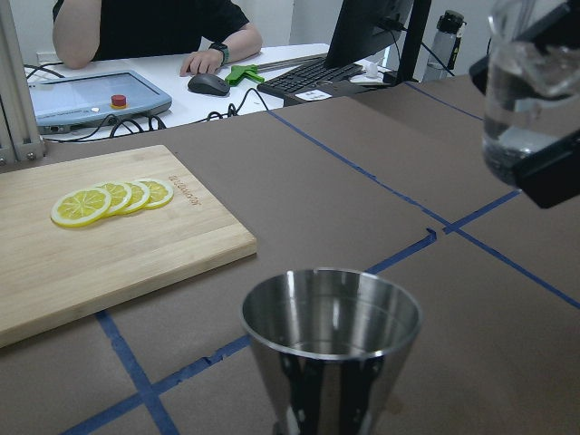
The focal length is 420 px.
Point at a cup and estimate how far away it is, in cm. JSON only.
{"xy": [333, 333], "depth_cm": 14.6}
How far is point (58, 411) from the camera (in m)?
0.285
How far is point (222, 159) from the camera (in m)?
0.600
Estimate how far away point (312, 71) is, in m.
1.270
